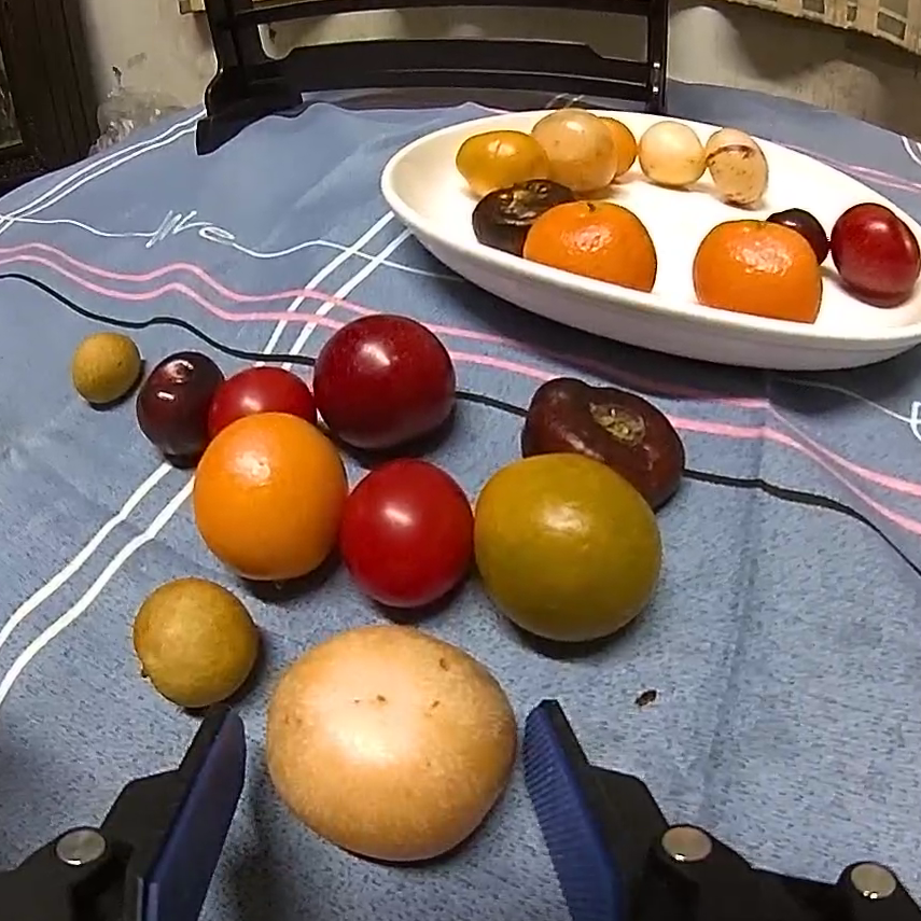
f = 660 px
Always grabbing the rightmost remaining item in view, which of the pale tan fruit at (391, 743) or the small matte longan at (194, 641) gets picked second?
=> The small matte longan.
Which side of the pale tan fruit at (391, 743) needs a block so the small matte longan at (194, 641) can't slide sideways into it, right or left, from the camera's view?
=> Left.
